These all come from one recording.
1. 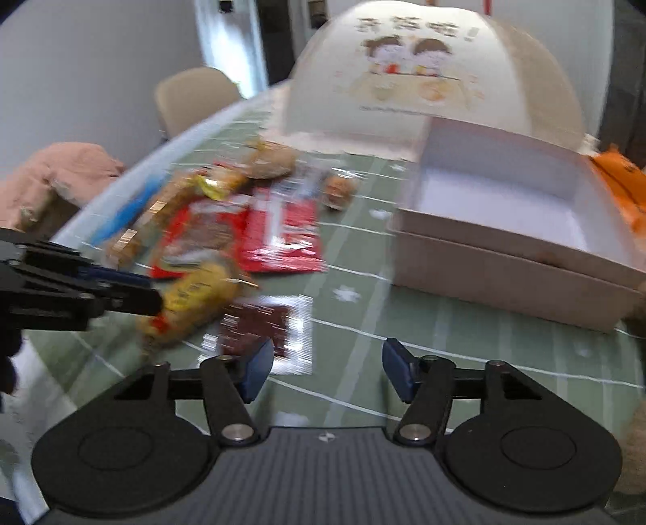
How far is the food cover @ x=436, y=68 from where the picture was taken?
31.1 cm

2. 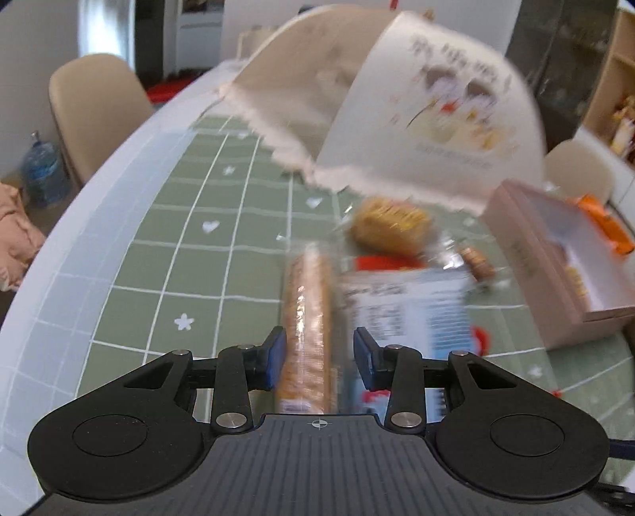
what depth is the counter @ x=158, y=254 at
22.8 cm

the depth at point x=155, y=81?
274.1 cm

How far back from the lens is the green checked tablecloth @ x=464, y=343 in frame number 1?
17.5 cm

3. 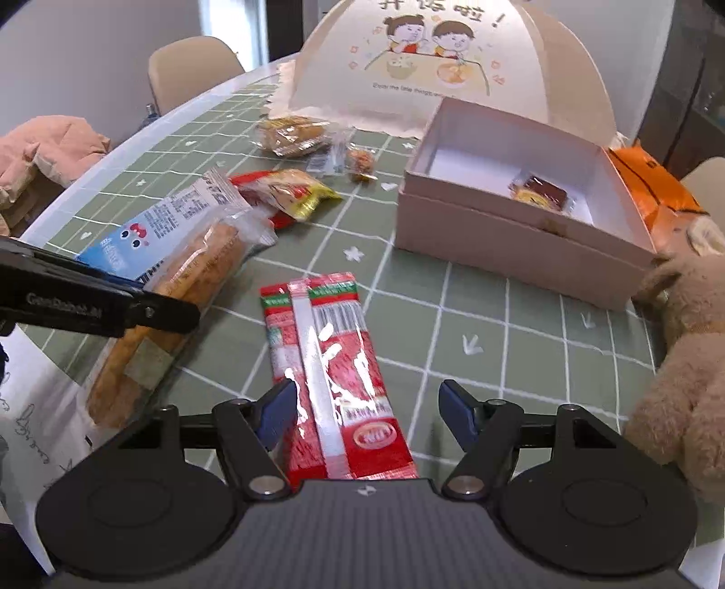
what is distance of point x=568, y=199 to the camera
31.9 cm

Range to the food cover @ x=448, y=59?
34.6 cm

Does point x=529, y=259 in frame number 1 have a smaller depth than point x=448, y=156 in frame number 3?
yes

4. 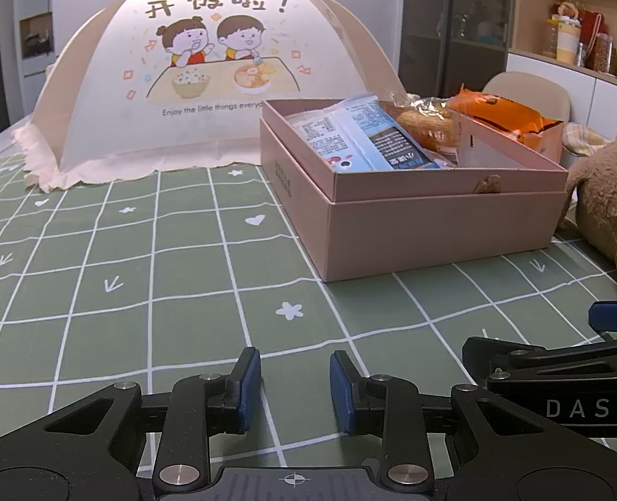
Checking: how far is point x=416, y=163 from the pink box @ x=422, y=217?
4.3 cm

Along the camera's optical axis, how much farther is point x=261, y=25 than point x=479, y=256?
14.9 cm

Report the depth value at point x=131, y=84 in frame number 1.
148.2 cm

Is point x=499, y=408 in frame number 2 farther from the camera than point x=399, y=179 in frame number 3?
no

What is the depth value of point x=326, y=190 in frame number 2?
32.1 cm

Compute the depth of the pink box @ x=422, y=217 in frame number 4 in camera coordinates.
22.1 cm

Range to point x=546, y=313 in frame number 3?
22.3 cm

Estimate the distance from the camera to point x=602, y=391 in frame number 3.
18.4 cm

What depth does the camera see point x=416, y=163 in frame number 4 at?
24.2 cm

